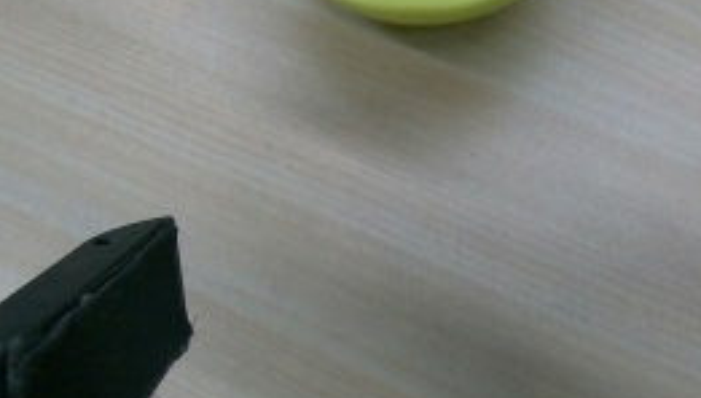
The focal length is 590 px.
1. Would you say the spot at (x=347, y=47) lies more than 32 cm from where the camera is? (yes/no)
No.
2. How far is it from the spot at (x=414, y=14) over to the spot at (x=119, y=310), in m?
Looks like 0.095 m.
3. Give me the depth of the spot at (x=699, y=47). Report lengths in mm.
About 152 mm from the camera.
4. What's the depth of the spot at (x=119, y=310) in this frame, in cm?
Roughly 7.5 cm from the viewpoint.
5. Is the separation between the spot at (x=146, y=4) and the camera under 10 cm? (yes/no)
No.
